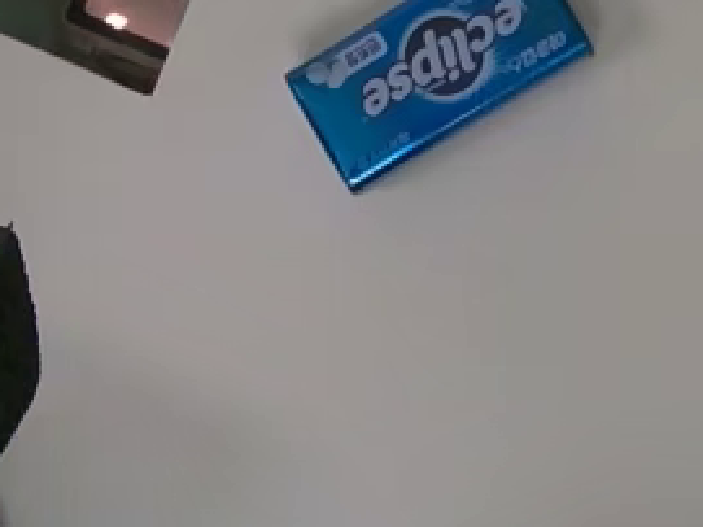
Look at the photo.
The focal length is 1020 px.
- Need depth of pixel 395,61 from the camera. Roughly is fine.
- ~274 mm
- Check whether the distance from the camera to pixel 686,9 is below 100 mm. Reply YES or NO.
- NO
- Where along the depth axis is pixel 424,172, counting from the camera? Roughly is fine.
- ~297 mm
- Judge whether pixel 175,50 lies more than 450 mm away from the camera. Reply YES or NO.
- NO
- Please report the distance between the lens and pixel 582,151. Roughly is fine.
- ~286 mm
